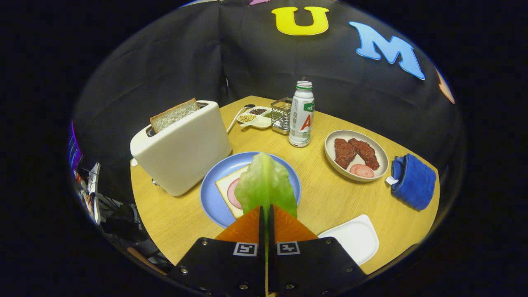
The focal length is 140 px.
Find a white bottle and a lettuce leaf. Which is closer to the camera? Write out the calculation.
White bottle: at (301, 116), depth ≈ 31.4 cm
Lettuce leaf: at (266, 183), depth ≈ 14.8 cm
Comparison: 14.8 < 31.4
Closer to the camera: lettuce leaf
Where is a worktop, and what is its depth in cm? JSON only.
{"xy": [326, 194], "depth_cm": 26.7}
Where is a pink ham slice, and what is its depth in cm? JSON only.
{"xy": [362, 170], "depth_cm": 28.9}
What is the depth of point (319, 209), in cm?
23.9
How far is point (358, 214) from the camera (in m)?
0.21
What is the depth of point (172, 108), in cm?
21.1
